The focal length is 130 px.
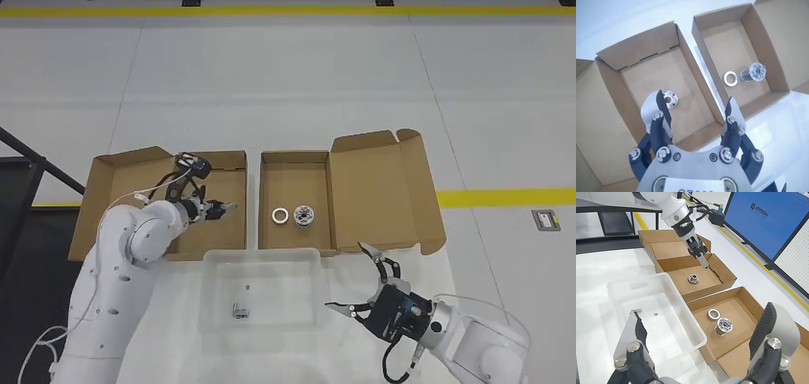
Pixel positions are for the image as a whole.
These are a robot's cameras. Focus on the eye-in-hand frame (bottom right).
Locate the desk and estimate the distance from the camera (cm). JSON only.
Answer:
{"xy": [588, 287], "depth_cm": 47.8}

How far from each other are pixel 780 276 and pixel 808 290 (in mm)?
371

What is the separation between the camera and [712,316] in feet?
1.59

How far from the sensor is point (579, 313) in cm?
40.8

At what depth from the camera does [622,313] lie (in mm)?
439

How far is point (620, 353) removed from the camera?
0.08m

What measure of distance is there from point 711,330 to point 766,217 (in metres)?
1.96

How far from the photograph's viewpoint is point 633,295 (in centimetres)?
48.0

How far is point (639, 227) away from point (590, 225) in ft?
2.13

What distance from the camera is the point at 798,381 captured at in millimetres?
273

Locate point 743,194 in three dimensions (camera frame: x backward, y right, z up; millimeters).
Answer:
(-1907, 788, 1458)

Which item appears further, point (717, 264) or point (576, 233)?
point (576, 233)

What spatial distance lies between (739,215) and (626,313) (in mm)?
2261

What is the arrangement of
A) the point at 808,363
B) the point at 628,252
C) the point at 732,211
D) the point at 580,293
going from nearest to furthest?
the point at 808,363
the point at 580,293
the point at 628,252
the point at 732,211

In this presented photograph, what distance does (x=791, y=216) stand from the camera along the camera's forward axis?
56.59 inches

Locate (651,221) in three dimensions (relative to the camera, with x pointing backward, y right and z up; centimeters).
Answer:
(-203.7, -61.5, 99.2)

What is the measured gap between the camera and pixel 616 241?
5.115 ft

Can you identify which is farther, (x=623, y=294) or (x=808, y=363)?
(x=623, y=294)
